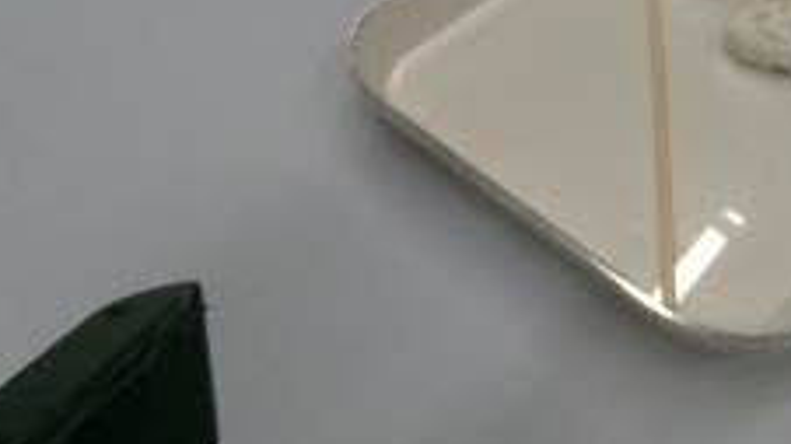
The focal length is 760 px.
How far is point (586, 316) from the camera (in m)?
0.180
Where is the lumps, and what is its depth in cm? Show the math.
Pixel: (771, 36)
Opposite edges: (766, 69), (785, 6)
Size in the image = √((785 - 766)² + (69 - 6)²) = 66 px
Real size ≈ 1.9 cm
Distance = focal length × real size / size in the image = 760 × 1.9 / 66 = 21.9 cm
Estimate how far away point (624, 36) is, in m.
0.233
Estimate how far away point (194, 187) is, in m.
0.205
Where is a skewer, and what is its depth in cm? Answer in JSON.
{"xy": [663, 113], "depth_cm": 21.3}
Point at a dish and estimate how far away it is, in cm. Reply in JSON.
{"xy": [544, 75], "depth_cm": 22.4}
